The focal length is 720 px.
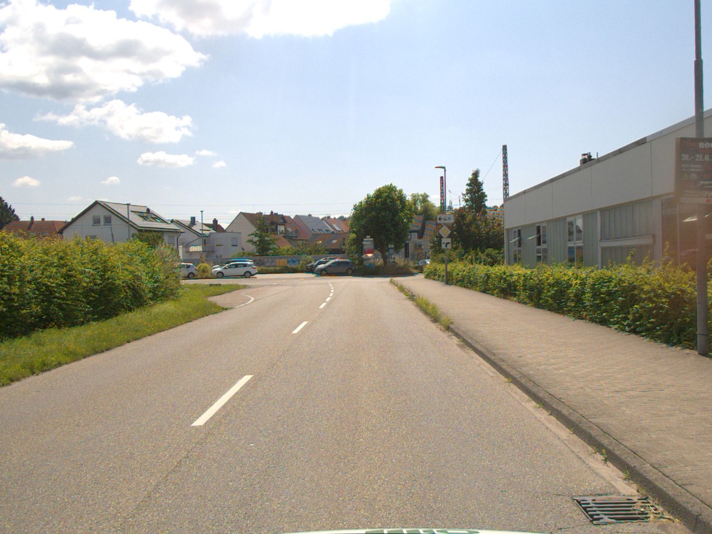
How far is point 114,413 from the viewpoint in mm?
7901

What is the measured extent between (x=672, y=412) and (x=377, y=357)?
19.3 feet

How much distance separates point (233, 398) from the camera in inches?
328

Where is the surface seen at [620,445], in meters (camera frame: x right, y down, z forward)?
(2.06, 1.32, 5.52)

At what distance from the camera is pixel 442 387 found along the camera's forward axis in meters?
8.93

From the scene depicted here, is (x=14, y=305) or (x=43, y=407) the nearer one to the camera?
(x=43, y=407)

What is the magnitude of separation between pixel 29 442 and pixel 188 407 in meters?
1.71

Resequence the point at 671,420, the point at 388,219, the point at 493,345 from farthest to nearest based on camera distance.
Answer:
1. the point at 388,219
2. the point at 493,345
3. the point at 671,420

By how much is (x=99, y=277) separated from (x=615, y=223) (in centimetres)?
1524

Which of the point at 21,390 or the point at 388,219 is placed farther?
the point at 388,219

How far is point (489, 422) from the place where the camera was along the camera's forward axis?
6.96 metres

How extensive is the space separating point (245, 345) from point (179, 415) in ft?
21.2

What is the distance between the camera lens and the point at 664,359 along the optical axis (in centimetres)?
947

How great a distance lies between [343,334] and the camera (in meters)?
15.5

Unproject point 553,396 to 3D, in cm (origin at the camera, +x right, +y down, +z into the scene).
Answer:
(212, 133, 765)

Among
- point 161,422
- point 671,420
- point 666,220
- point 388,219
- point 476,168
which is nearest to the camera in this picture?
point 671,420

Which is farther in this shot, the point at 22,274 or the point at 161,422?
the point at 22,274

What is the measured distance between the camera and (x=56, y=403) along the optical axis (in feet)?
28.9

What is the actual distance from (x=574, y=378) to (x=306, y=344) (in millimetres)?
6171

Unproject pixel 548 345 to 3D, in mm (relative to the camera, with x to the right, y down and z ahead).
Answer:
(3203, 1241, 11838)

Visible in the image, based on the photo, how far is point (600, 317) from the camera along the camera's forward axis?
47.9 ft

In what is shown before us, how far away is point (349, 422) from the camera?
6.97 meters

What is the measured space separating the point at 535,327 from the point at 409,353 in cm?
358
